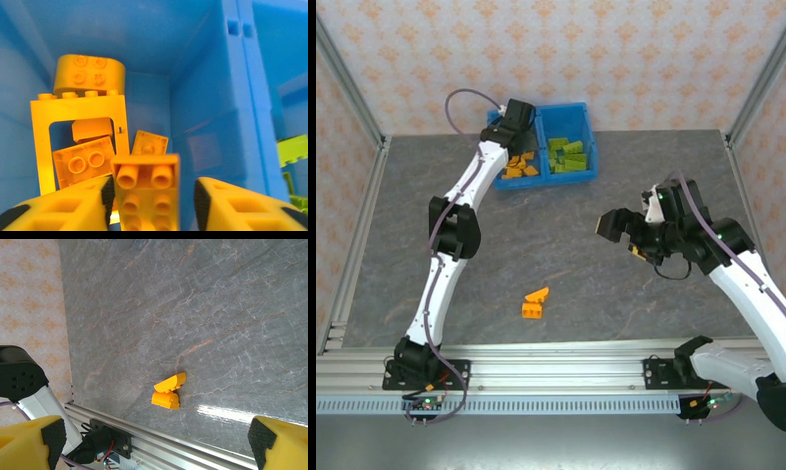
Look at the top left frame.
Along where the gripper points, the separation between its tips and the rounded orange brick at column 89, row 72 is 0.089 m.
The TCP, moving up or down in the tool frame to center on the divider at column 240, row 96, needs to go 0.038 m up.
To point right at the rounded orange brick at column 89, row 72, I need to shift 0.055 m to the left and 0.036 m up.
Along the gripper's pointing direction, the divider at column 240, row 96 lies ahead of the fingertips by 0.027 m.
